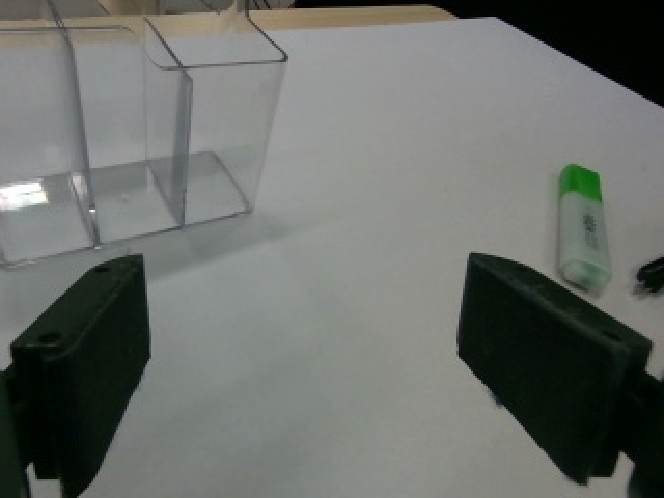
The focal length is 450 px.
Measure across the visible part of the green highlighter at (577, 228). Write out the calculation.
Physical size ≈ 2.7 cm
Endpoints: (559, 228), (604, 228)
Apparent size = 604 - 559 = 45 px
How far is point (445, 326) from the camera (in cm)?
21.5
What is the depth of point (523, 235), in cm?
27.6
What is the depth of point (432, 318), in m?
0.217
